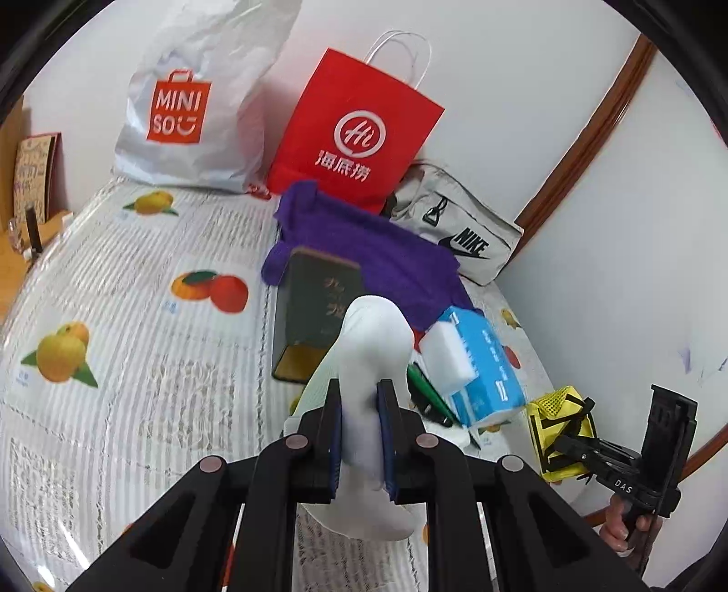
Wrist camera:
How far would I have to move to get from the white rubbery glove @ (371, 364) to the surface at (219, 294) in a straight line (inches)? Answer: 8.2 inches
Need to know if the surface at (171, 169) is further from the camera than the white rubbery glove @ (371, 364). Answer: yes
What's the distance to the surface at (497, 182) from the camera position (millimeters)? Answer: 641 millimeters
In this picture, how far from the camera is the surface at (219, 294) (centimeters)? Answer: 26.2 centimeters
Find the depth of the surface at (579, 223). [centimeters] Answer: 59.4 centimeters
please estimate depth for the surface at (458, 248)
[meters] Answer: 0.554 meters
